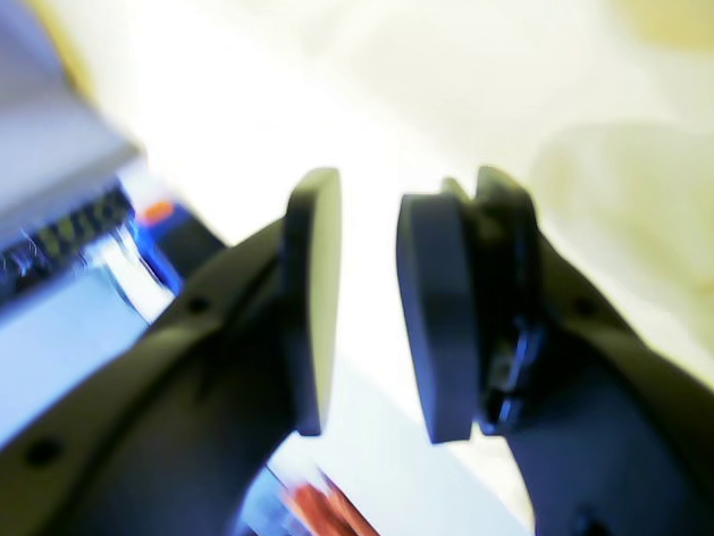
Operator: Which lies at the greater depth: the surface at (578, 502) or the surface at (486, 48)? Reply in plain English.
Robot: The surface at (486, 48), by depth.
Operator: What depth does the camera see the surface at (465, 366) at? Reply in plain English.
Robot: It's 8.8 cm away.
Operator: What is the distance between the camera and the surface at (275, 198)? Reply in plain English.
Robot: About 31.5 cm.
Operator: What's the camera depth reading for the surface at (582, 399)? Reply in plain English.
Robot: The depth is 7.8 cm.
